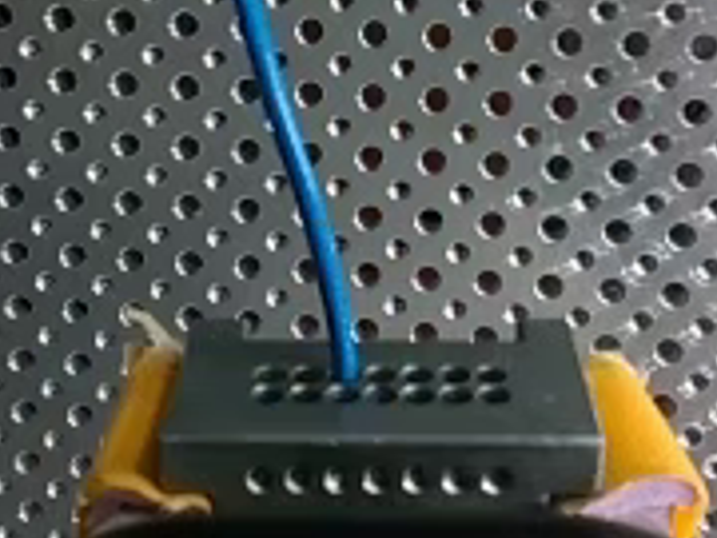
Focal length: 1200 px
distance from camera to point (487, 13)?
14 inches
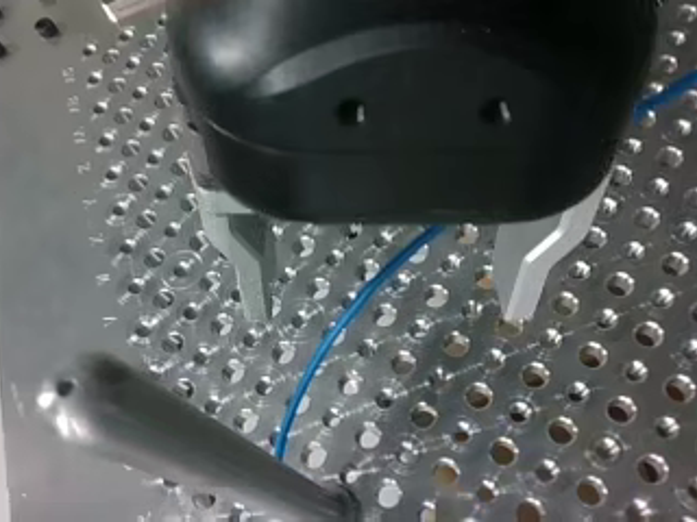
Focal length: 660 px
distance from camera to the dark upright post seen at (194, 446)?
4 inches
